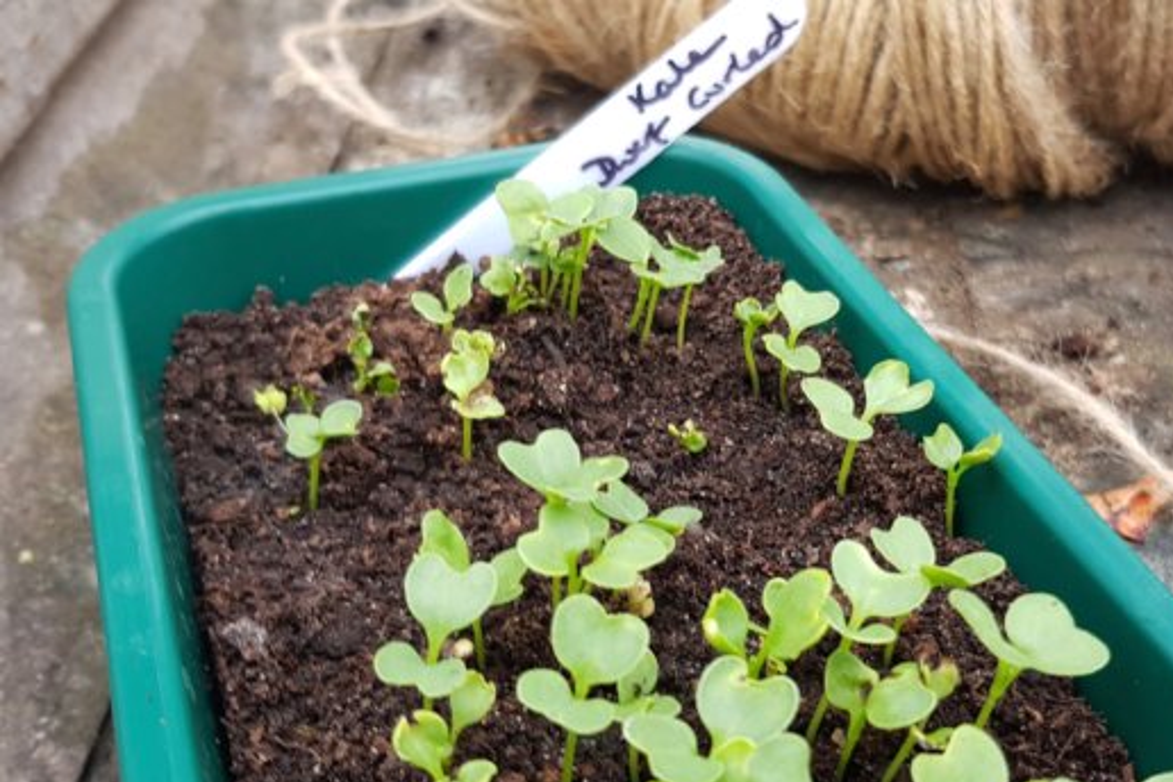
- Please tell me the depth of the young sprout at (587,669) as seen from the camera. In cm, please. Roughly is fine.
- It's 33 centimetres away.
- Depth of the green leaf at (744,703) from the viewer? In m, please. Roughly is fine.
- About 0.32 metres from the camera.
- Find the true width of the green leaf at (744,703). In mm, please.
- Something like 15 millimetres.
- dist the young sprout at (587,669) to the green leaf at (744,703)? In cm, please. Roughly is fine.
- My estimate is 3 centimetres.
